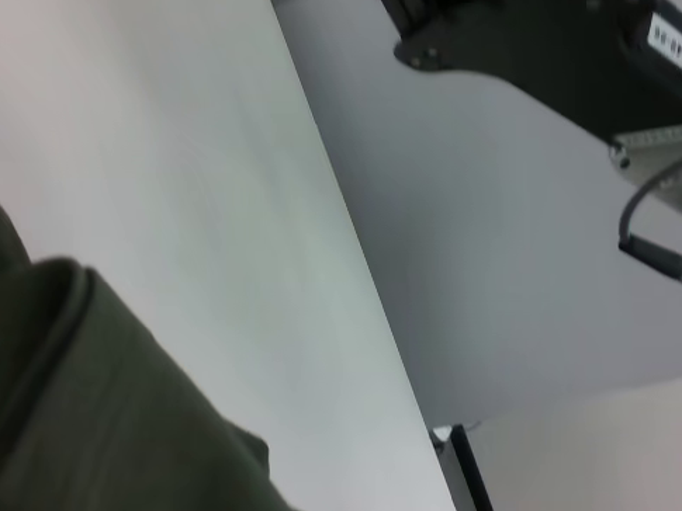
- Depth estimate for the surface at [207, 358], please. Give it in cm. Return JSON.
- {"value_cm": 40.3}
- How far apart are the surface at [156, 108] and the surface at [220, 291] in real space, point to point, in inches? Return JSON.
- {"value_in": 3.8}
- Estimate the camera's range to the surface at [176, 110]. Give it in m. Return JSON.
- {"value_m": 0.444}
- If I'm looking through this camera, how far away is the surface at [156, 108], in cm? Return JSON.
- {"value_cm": 42.7}
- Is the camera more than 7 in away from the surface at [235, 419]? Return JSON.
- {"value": true}
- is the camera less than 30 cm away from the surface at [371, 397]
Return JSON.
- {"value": false}
